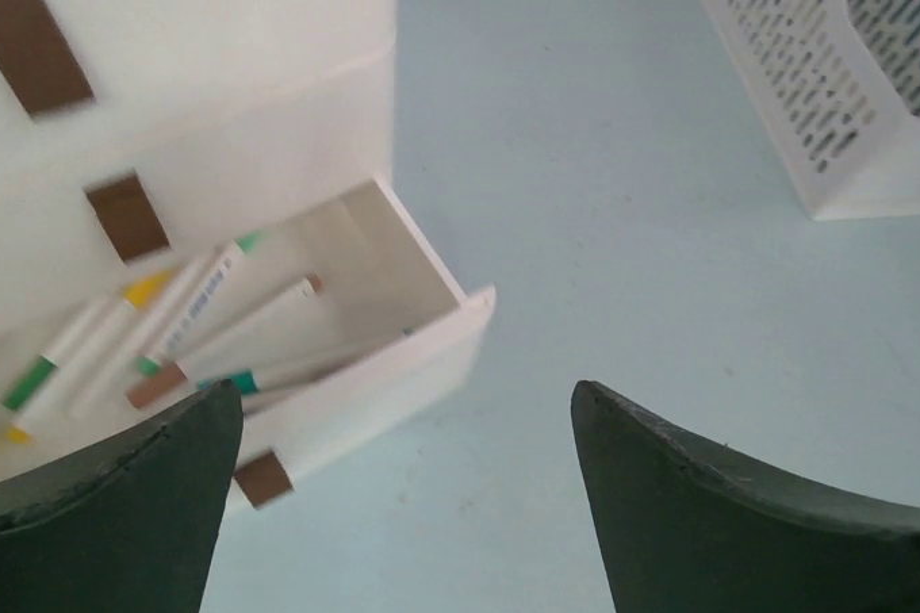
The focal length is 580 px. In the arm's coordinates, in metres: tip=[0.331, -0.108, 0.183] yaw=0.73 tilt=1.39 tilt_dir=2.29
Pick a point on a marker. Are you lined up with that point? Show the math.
Marker: at (123, 307)
Going straight down, the gripper lands at: (390, 525)
Offset right in the picture ≈ -0.153 m
Offset up in the picture ≈ 0.115 m
Picture right, in the arm's axes = (cos(yaw), sin(yaw)) = (cos(0.73), sin(0.73)) = (0.745, 0.667)
Picture up, in the arm's axes = (-sin(yaw), cos(yaw)) = (-0.667, 0.745)
Move = offset right × picture right + offset up × picture up = -0.153 × (0.745, 0.667) + 0.115 × (-0.667, 0.745) = (-0.191, -0.016) m
Target = tip + move = (0.331, -0.108) + (-0.191, -0.016) = (0.140, -0.124) m
Distance to move = √((-0.191)² + (-0.016)²) = 0.192 m
Lined up (within 0.02 m)? 0.192 ≥ 0.02, so no
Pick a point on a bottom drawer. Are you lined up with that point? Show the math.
Bottom drawer: at (355, 242)
Going straight down, the gripper lands at: (390, 525)
Offset right in the picture ≈ -0.023 m
Offset up in the picture ≈ 0.169 m
Picture right, in the arm's axes = (cos(yaw), sin(yaw)) = (cos(0.73), sin(0.73)) = (0.745, 0.667)
Picture up, in the arm's axes = (-sin(yaw), cos(yaw)) = (-0.667, 0.745)
Move = offset right × picture right + offset up × picture up = -0.023 × (0.745, 0.667) + 0.169 × (-0.667, 0.745) = (-0.130, 0.111) m
Target = tip + move = (0.331, -0.108) + (-0.130, 0.111) = (0.201, 0.003) m
Distance to move = √((-0.130)² + 0.111²) = 0.171 m
Lined up (within 0.02 m)? 0.171 ≥ 0.02, so no
